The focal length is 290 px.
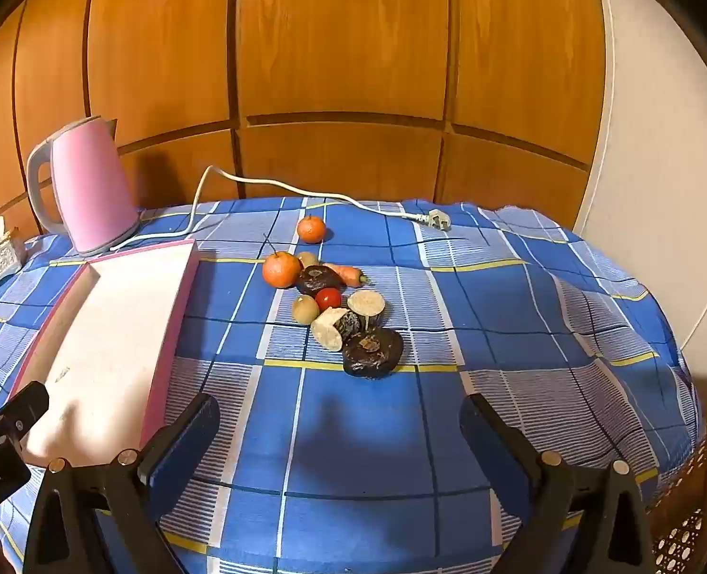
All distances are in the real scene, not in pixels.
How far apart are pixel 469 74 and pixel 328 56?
0.815 ft

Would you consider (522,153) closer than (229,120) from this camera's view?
No

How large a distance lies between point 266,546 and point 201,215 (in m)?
0.501

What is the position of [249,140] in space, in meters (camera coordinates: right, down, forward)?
(-0.189, -0.278, 0.475)

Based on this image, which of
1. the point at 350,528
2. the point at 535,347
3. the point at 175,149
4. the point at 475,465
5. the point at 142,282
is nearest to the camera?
the point at 350,528

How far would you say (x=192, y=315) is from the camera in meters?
0.266

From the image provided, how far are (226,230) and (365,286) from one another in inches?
9.57

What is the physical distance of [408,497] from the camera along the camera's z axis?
0.467 feet

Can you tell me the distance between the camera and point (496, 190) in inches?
21.05

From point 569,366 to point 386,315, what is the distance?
0.677 ft

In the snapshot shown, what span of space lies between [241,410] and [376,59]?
53.6cm

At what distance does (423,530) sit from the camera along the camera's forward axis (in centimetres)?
12.3

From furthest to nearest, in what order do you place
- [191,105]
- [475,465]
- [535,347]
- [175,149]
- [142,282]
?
[175,149] > [191,105] > [142,282] > [535,347] > [475,465]

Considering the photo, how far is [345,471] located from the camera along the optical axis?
157 millimetres

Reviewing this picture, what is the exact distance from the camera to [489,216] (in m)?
0.522

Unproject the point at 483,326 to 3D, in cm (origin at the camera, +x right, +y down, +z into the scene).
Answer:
(13.4, 3.9, 27.8)

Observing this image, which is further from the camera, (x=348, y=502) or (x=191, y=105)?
(x=191, y=105)

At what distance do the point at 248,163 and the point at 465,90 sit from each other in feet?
1.407

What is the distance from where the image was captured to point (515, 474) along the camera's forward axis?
6.0cm

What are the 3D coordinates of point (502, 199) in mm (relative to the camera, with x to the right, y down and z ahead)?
(316, -190, 545)

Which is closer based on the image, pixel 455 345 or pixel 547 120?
pixel 455 345

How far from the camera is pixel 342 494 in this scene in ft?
0.471

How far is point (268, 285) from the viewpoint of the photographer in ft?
1.032
